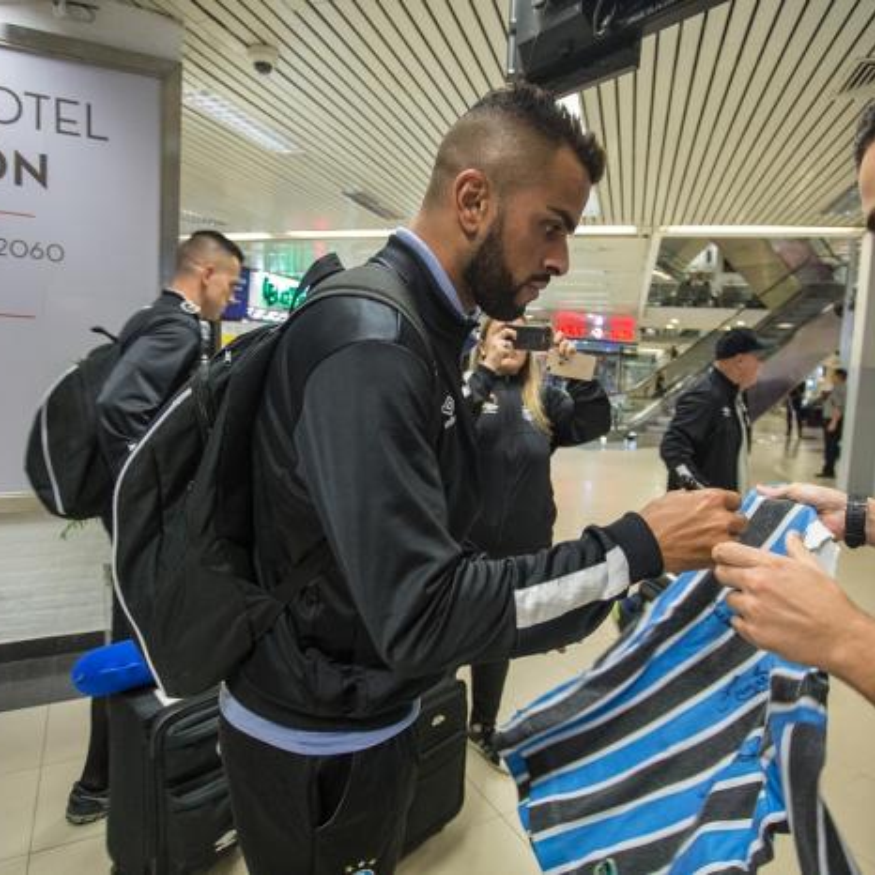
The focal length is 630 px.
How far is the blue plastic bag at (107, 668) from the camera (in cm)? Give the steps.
Edges: (71, 681), (146, 660)
Physical span ≈ 23.7 cm
Span in pixels = sqrt((146 - 71)^2 + (681 - 660)^2) = 78 px
Depth = focal length * physical span / span in pixels = 630 * 23.7 / 78 = 191.4 cm
